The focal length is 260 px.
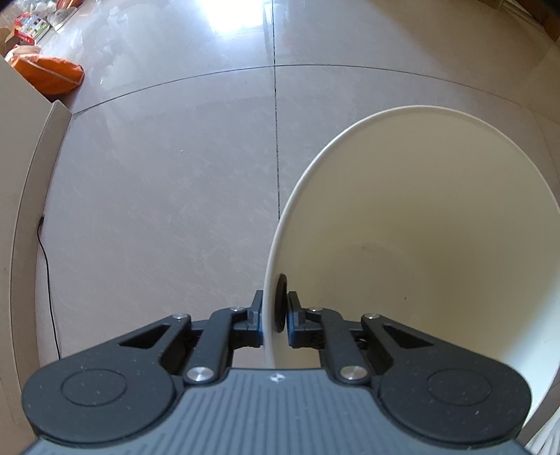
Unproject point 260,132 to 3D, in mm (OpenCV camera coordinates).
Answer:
(-35, -185, 442)

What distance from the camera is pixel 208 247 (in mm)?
398

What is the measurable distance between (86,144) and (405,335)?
2.259ft

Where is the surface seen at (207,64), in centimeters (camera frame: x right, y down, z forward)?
(-16.9, -39.9, 49.7)

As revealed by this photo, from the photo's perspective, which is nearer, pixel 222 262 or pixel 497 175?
pixel 497 175

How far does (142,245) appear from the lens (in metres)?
0.404

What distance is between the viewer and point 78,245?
1.352 ft

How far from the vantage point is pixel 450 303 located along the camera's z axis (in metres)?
0.225

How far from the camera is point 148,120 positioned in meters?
0.467

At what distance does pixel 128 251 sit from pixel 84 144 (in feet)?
1.080

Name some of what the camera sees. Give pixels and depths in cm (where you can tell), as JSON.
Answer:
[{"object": "orange bag", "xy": [46, 72]}, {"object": "white bin", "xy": [438, 196], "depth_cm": 19.2}]

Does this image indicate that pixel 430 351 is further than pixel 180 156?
No

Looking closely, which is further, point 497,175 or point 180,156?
point 180,156

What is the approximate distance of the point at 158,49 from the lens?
0.532 metres

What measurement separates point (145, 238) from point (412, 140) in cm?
41.4

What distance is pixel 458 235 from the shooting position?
20.7 cm

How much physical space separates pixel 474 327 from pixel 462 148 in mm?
170

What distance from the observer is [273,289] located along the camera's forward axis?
0.414 ft
